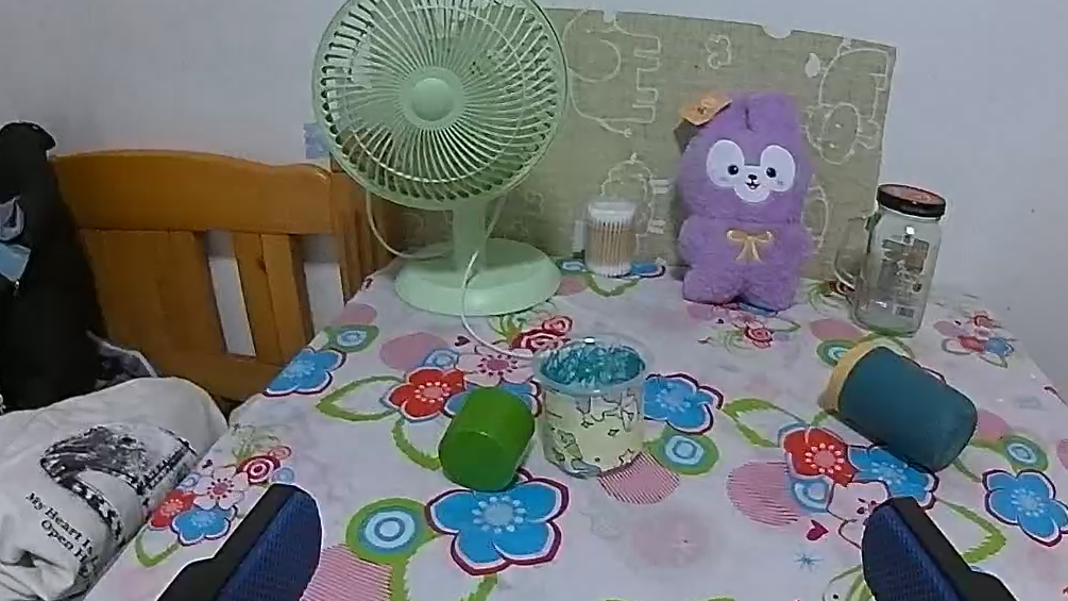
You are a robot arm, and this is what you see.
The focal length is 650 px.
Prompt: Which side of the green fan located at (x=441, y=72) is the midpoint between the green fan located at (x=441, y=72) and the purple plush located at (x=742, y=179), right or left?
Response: right

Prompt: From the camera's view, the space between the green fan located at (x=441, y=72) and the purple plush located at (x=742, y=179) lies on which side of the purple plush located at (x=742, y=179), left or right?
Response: left

